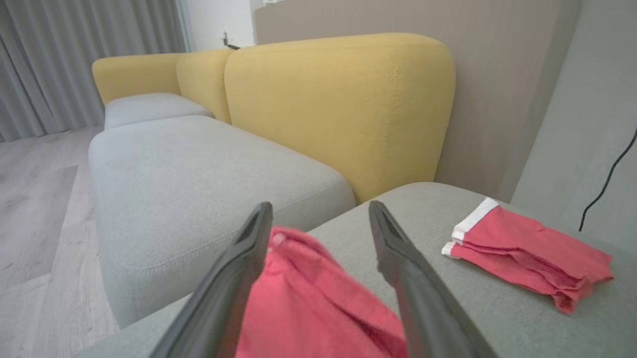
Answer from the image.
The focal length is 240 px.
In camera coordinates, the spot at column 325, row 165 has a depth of 73 cm.
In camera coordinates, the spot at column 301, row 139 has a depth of 87 cm.
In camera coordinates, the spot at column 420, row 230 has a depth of 39 cm.
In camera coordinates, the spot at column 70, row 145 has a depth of 200 cm.
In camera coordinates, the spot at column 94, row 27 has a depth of 229 cm.
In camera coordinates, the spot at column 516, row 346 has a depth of 23 cm.
